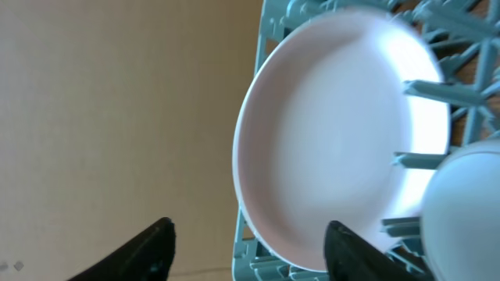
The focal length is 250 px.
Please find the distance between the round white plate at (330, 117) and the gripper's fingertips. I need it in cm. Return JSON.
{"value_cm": 15.6}

